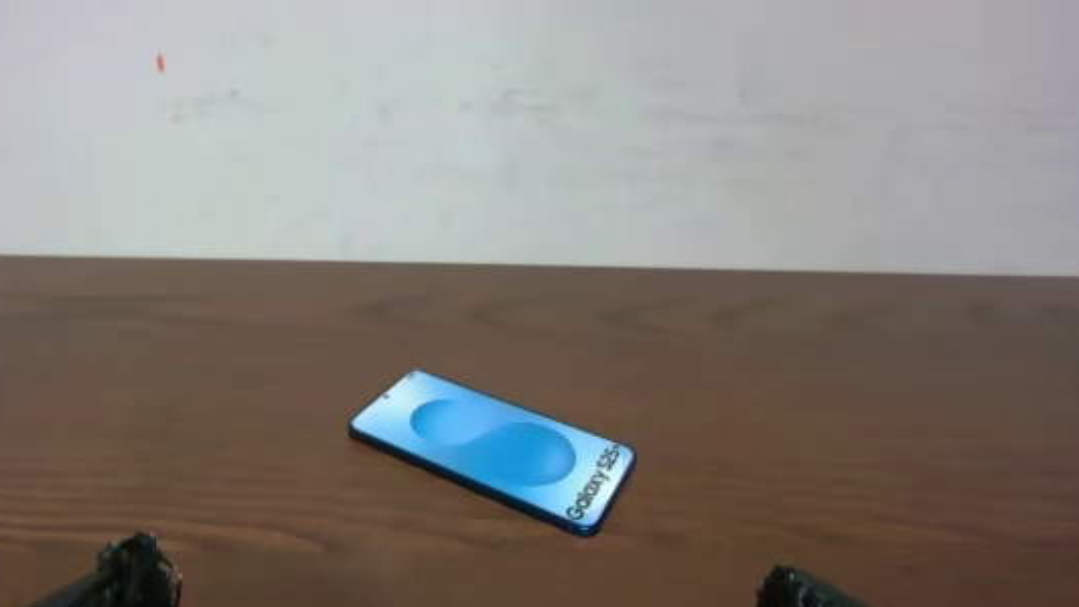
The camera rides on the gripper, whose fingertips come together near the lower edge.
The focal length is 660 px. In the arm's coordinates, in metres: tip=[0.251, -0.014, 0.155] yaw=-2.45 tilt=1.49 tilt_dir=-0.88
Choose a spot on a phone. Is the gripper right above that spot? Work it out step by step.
Phone: pixel (542, 465)
Going straight down, the gripper lands: below the image
Error right in the image ≈ 0.051 m
Error up in the image ≈ 0.225 m
Image right, in the arm's axes = (cos(yaw), sin(yaw)) = (cos(-2.45), sin(-2.45)) = (-0.770, -0.638)
Image up, in the arm's axes = (-sin(yaw), cos(yaw)) = (0.638, -0.770)
Move = error right × image right + error up × image up = 0.051 × (-0.770, -0.638) + 0.225 × (0.638, -0.770) = (0.104, -0.206) m
Goal = tip + move = (0.251, -0.014) + (0.104, -0.206) = (0.355, -0.220) m
Length of the move = √(0.104² + (-0.206)²) = 0.231 m
Lined up (within 0.02 m)? 0.231 ≥ 0.02, so no
